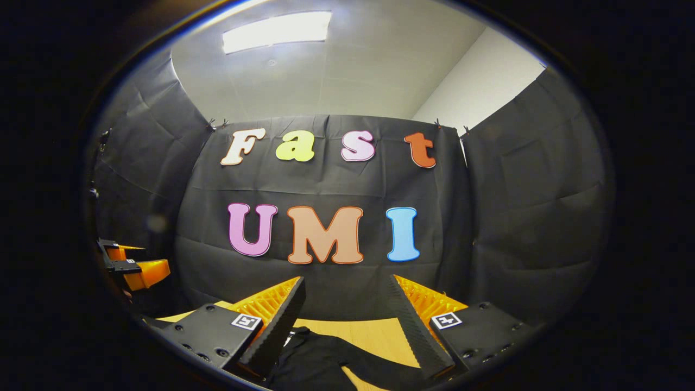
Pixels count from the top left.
* **closer to viewer point (327, 150) vs point (360, 96):** Point (327, 150).
* **nearer to lens (point (265, 227) / point (395, 334)):** Point (395, 334).
* **point (448, 112) observed depth:** 49 inches.
* **camera depth of point (403, 151):** 37 inches.
* **point (479, 197) camera depth:** 33 inches.
